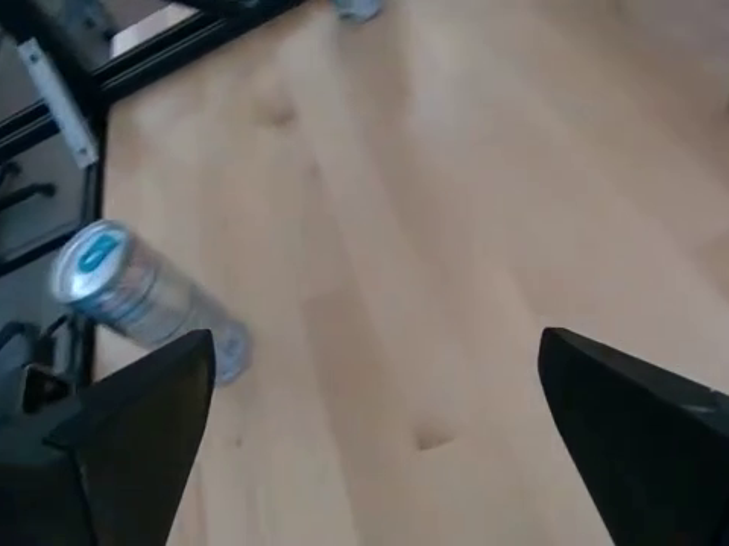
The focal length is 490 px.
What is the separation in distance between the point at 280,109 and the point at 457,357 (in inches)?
12.80

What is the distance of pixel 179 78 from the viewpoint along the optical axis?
1.980ft

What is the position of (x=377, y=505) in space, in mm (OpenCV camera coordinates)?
(7, 131, 279)

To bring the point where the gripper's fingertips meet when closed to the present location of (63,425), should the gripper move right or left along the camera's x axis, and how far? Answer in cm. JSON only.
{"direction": "left", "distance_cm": 4.2}

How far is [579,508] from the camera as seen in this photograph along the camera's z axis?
9.89 inches

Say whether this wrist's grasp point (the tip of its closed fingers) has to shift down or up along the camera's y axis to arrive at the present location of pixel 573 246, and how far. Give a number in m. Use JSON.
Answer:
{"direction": "up", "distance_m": 0.035}

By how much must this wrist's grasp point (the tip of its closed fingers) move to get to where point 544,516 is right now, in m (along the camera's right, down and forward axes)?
(0.087, 0.104, 0.144)

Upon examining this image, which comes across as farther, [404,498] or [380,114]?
[380,114]

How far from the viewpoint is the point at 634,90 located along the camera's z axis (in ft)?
1.23

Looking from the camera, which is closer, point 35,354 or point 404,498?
point 404,498

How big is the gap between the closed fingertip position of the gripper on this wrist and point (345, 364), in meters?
0.23

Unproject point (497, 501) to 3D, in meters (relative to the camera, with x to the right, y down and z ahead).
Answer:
(0.069, 0.120, 0.263)

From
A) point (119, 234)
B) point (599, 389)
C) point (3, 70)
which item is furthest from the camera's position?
point (3, 70)

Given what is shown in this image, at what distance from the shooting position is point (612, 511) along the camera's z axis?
3.44 inches

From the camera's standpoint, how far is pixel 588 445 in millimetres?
93

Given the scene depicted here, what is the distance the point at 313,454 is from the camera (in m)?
0.30

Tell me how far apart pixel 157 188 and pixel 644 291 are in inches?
17.27

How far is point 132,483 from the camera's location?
0.07 meters

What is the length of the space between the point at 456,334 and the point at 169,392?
25.6cm

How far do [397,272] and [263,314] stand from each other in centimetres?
10.6

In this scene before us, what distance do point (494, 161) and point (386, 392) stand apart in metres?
0.19

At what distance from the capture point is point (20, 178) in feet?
7.07

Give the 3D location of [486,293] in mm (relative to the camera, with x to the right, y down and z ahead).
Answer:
(78, 13, 326)

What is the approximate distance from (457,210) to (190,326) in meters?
0.20

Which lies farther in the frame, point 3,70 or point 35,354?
point 3,70

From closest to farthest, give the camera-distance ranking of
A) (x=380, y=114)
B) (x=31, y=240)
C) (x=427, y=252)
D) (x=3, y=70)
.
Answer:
(x=427, y=252) < (x=380, y=114) < (x=31, y=240) < (x=3, y=70)

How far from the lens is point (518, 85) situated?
0.41 m
